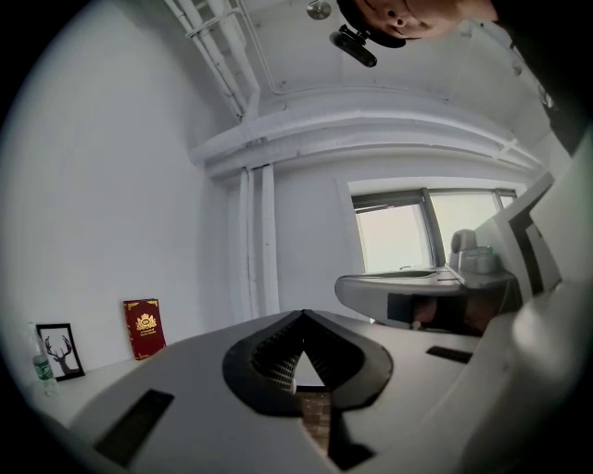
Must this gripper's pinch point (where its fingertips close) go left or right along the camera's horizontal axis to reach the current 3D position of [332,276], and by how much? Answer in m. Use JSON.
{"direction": "right", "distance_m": 0.230}

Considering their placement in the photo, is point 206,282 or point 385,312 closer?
point 385,312

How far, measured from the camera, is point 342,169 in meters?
1.125

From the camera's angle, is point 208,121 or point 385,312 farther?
point 208,121

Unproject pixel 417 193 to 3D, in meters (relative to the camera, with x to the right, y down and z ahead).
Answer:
(1.268, -0.486, 1.204)

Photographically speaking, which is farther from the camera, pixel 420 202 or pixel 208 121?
pixel 420 202

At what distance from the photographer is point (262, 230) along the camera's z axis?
3.096ft

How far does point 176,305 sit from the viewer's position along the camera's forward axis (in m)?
0.612

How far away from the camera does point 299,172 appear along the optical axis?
1.190m

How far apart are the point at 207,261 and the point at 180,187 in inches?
22.37

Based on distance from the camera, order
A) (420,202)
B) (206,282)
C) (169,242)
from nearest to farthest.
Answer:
(169,242) → (206,282) → (420,202)

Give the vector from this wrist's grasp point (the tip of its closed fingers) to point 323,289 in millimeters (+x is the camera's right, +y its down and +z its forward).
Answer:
(170, 325, 873)

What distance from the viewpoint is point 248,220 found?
3.185 ft

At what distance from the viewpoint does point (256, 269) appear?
911 mm

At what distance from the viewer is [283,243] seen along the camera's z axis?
109.2 centimetres

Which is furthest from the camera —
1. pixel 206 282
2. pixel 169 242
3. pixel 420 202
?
pixel 420 202

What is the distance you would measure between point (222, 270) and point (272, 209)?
0.681 meters

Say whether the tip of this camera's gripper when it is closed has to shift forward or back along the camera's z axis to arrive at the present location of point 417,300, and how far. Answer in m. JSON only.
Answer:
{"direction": "back", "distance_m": 0.044}

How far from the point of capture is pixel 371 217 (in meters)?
1.324

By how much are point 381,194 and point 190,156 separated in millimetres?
1749

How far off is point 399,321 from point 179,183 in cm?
118.6

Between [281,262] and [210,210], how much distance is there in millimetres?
735

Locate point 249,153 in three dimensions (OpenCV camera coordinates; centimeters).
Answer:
(-38.4, -65.4, 94.5)

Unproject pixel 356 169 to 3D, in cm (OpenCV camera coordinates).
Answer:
(49.5, -59.7, 110.3)

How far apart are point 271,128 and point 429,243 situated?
1729mm

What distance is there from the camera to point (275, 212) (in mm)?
1150

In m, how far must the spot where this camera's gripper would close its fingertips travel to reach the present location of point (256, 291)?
0.873
